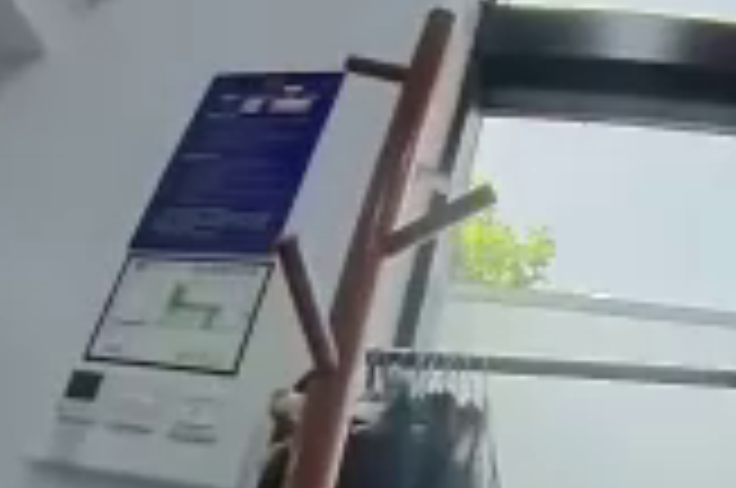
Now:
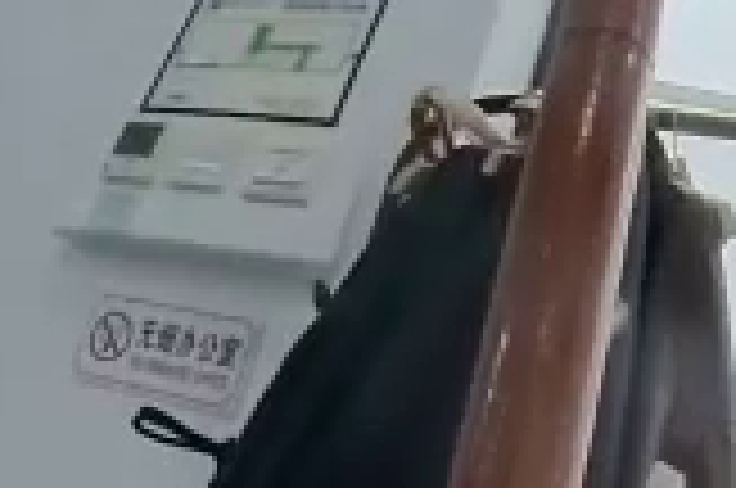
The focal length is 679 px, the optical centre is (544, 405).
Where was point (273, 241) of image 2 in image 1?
[191, 472]
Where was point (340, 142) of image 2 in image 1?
[240, 390]
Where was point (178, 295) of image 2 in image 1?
out of view
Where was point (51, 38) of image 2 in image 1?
[5, 285]
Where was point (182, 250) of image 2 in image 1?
[122, 477]
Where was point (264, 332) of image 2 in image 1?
out of view
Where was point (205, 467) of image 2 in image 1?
out of view
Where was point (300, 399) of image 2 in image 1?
out of view
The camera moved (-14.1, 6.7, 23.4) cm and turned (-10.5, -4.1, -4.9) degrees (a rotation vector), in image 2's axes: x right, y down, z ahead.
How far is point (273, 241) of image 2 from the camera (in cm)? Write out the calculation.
Match in image 1: (191, 472)
Lens distortion: too large to triangulate
Depth ≈ 72.4 cm
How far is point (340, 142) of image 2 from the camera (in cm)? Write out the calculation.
Match in image 1: (240, 390)
Lens distortion: too large to triangulate
Depth ≈ 74.8 cm
